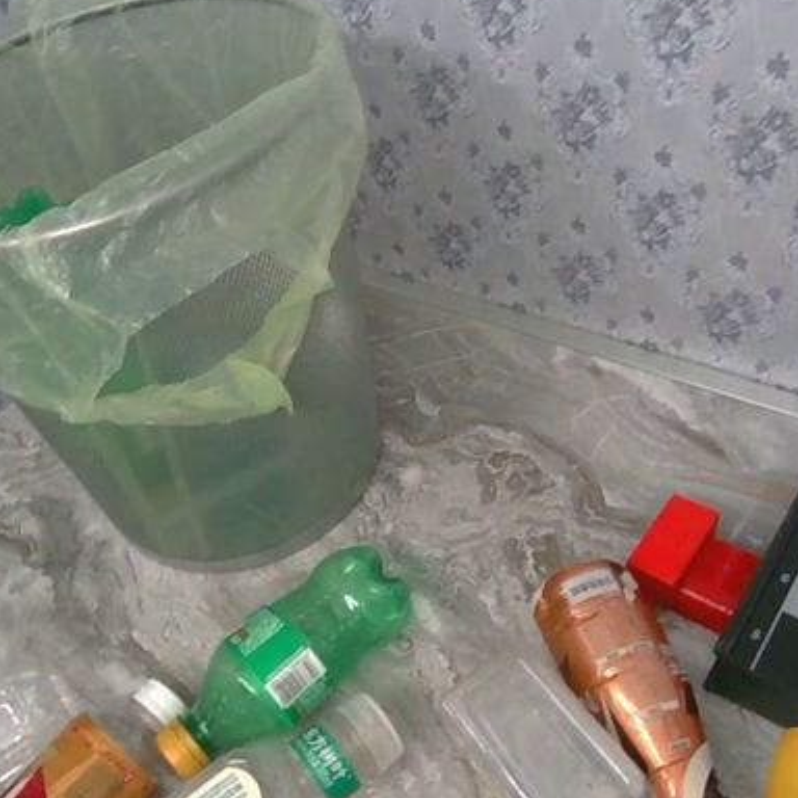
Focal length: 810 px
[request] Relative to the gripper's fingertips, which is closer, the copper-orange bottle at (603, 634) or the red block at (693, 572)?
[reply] The copper-orange bottle
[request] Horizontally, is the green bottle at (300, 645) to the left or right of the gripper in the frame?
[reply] Left
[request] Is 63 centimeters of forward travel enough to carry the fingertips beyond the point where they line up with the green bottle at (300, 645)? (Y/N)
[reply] Y
